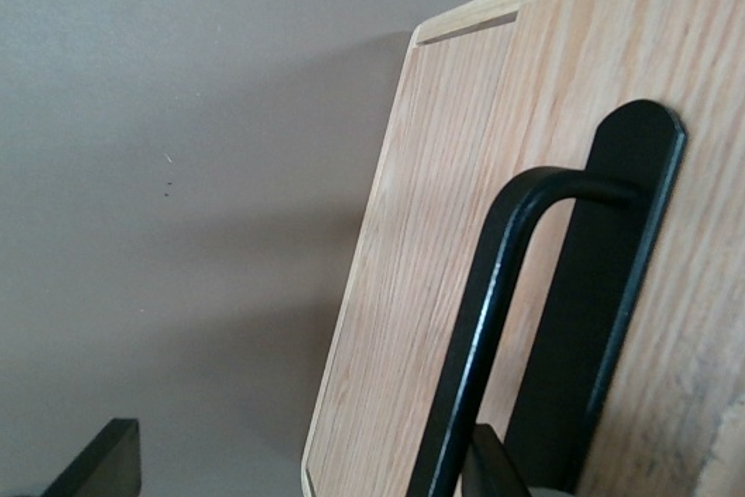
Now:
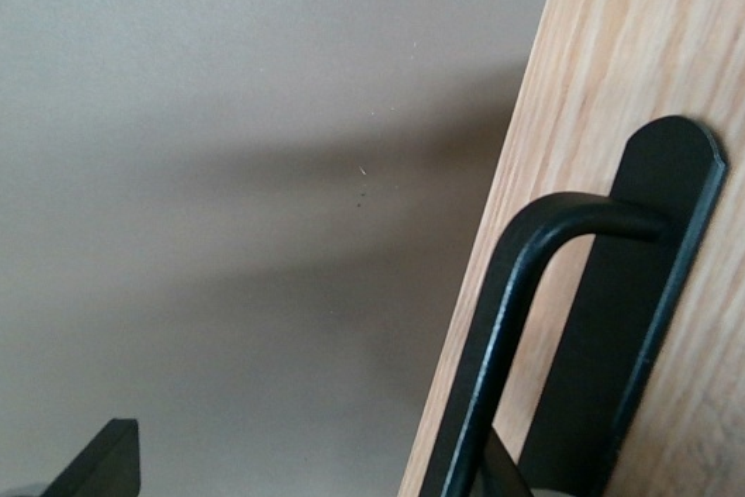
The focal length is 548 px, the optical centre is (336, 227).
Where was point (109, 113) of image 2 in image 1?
out of view
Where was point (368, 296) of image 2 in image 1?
[180, 294]
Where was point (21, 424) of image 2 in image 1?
out of view
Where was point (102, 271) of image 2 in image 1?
out of view
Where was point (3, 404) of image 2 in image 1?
out of view
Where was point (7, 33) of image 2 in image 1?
out of view
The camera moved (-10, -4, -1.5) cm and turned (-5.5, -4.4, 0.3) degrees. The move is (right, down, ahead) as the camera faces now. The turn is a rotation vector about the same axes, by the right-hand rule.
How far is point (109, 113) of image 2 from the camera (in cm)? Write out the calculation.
Match in image 1: out of view, so can't triangulate
Estimated depth ≈ 33.1 cm
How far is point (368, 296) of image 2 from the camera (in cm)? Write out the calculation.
Match in image 1: (180, 294)
Lens distortion: small
Without the rotation = (180, 294) rotated by (5.5, 4.4, -0.3) degrees = (226, 241)
Parallax in x = 226 − 368 = -142 px
Pixels from centre = 226 − 336 = -110 px
Depth = (focal length × move right − pixels from centre × move ahead) ÷ parallax = (548 × (-10) − (-110) × (-1.5)) ÷ (-142) = (-5480 − 165) ÷ (-142) = -5645 ÷ (-142) = 39.8 cm
